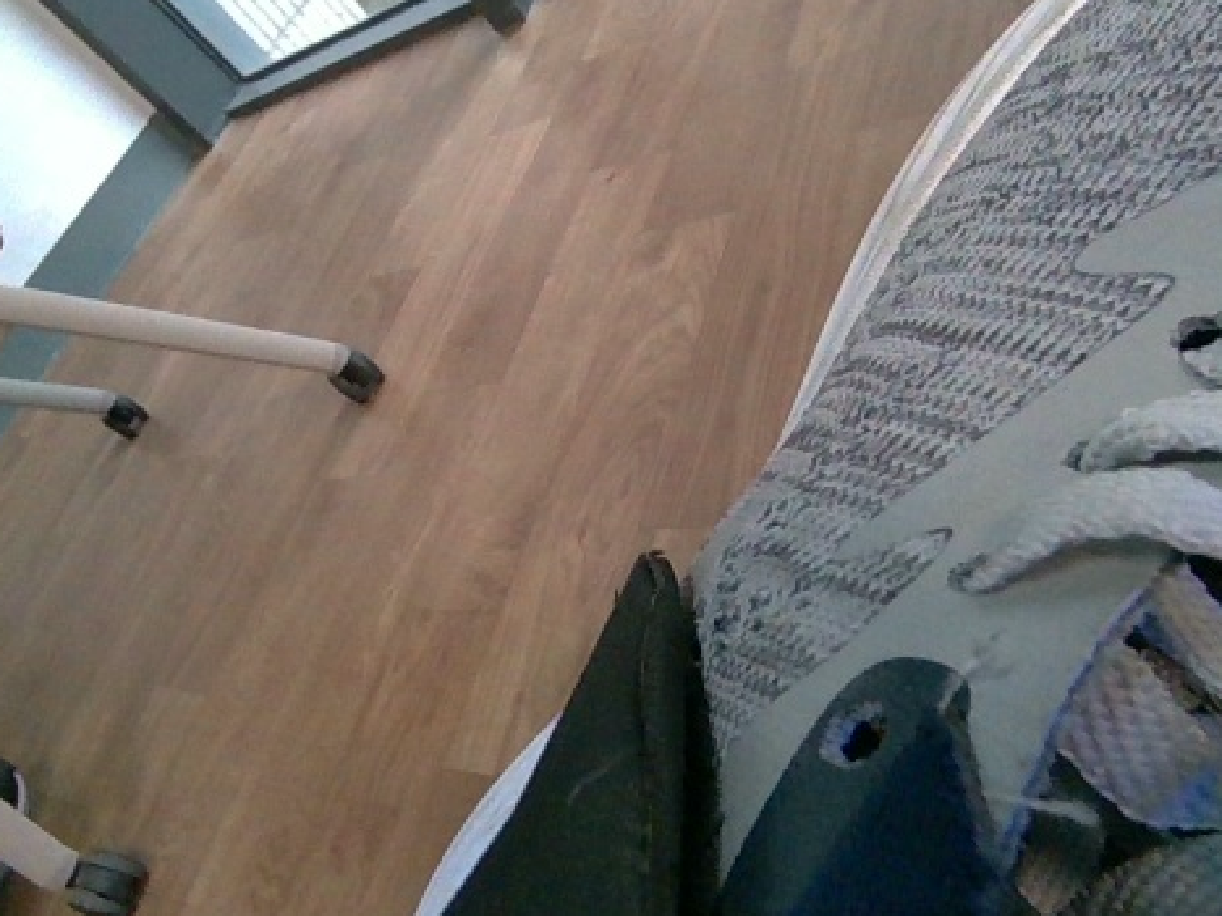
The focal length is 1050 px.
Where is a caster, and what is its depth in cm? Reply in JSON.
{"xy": [108, 883], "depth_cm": 82.3}
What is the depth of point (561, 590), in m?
0.785
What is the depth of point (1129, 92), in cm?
10.2
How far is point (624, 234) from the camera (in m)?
1.026
